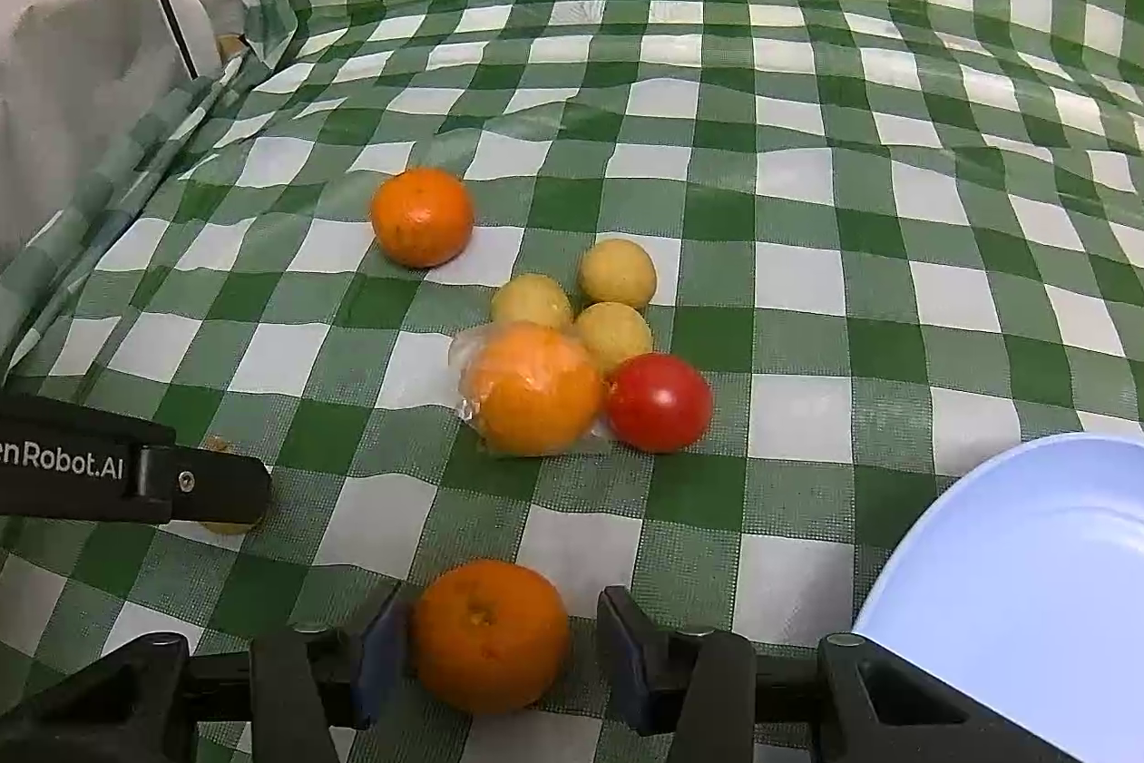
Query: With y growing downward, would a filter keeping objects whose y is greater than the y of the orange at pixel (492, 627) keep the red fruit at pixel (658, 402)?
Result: no
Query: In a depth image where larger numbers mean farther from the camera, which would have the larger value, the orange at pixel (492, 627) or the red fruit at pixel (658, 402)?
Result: the red fruit
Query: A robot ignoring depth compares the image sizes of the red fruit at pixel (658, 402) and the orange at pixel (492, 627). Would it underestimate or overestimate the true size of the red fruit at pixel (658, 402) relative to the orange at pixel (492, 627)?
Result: underestimate
